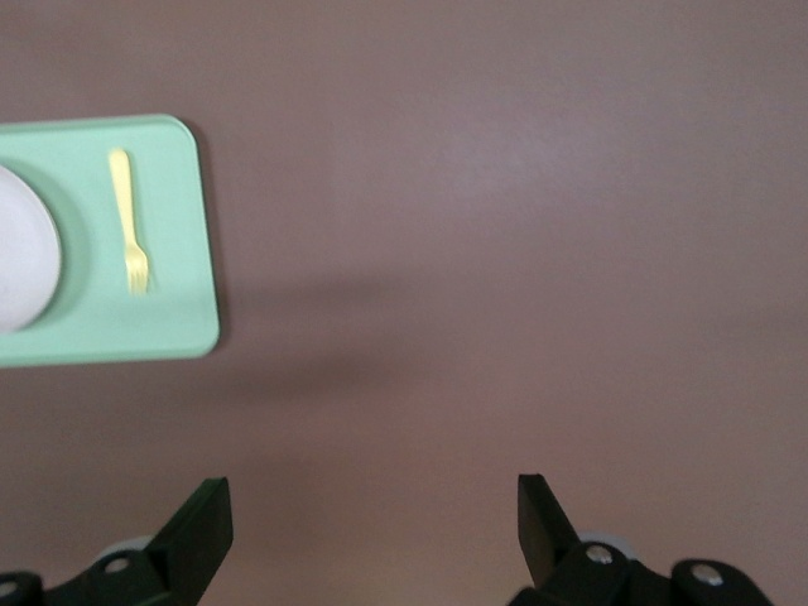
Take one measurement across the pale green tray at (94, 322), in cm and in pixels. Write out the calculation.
Real size ≈ 27.0 cm
Edges: (98, 120), (110, 360)
Size in pixels = √((110 - 98)² + (360 - 120)²) = 240 px
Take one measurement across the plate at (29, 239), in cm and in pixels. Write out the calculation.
Real size ≈ 15.1 cm
Edges: (30, 190), (30, 322)
Size in pixels = 322 - 190 = 132 px
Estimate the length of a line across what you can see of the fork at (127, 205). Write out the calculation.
Real size ≈ 16.1 cm
Edges: (118, 147), (141, 293)
Size in pixels = √((141 - 118)² + (293 - 147)²) = 148 px
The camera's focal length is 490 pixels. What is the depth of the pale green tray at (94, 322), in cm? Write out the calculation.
Distance from the camera = focal length × real size / size in pixels = 490 × 27.0 / 240 = 55.1 cm
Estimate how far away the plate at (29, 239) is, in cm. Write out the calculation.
Distance from the camera = focal length × real size / size in pixels = 490 × 15.1 / 132 = 56.1 cm
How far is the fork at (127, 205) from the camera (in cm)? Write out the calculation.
Distance from the camera = focal length × real size / size in pixels = 490 × 16.1 / 148 = 53.3 cm
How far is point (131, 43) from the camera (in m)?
0.509
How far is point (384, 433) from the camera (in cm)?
58.6
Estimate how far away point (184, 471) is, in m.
0.603
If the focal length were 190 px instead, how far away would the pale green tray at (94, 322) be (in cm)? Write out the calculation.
Distance from the camera = focal length × real size / size in pixels = 190 × 27.0 / 240 = 21.4 cm
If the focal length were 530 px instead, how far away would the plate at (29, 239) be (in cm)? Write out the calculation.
Distance from the camera = focal length × real size / size in pixels = 530 × 15.1 / 132 = 60.6 cm
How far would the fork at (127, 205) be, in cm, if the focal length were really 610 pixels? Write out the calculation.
Distance from the camera = focal length × real size / size in pixels = 610 × 16.1 / 148 = 66.4 cm
